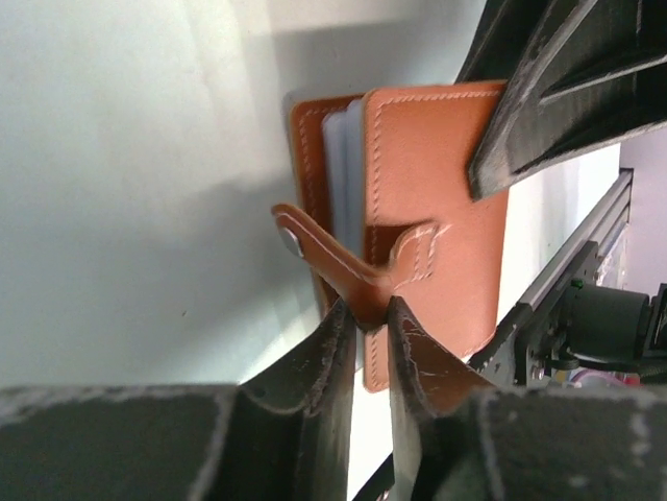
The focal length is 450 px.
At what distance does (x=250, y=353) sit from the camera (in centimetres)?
14.1

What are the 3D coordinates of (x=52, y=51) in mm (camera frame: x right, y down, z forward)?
(-55, -39, 94)

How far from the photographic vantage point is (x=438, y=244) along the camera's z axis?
0.146 metres

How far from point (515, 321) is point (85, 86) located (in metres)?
0.286

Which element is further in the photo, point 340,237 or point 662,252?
point 662,252

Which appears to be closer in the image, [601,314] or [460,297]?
[460,297]

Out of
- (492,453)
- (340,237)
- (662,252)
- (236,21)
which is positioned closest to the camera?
(492,453)

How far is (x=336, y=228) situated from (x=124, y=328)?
65mm

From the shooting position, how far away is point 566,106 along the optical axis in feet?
0.469

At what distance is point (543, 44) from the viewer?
0.429 feet

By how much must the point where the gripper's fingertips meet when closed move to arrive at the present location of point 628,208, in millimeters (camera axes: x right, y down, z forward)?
(391, -76, 424)

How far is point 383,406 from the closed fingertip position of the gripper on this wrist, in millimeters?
73

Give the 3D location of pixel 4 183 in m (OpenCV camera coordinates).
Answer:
(-0.063, -0.013, 0.092)

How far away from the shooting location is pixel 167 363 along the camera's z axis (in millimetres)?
121

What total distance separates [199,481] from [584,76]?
15.8 cm

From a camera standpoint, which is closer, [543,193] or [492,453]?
[492,453]

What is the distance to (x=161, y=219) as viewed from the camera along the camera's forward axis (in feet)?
0.377

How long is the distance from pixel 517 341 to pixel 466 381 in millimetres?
256

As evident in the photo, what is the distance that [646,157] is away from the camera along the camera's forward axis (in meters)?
0.550

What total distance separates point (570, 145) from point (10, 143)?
0.156m

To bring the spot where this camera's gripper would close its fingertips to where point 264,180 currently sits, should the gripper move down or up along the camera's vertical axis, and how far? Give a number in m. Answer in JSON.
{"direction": "up", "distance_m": 0.039}

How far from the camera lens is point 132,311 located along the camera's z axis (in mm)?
113

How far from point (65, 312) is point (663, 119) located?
0.186 meters

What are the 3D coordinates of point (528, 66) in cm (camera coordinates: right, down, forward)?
(6.1, -5.7, 13.3)

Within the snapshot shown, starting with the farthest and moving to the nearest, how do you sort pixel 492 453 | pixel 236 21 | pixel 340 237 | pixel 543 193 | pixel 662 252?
pixel 662 252, pixel 543 193, pixel 340 237, pixel 236 21, pixel 492 453

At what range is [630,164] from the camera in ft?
1.860

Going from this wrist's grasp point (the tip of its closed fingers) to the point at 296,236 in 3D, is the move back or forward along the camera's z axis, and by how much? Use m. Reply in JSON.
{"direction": "back", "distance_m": 0.021}
